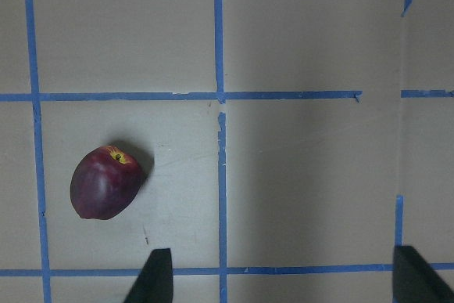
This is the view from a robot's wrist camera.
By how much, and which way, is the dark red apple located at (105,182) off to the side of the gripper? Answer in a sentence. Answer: Taken left-right from the claw, the dark red apple located at (105,182) is located 7.2 inches left.
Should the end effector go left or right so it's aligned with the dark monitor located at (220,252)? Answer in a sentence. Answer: This image doesn't seem to have a dark monitor in it.
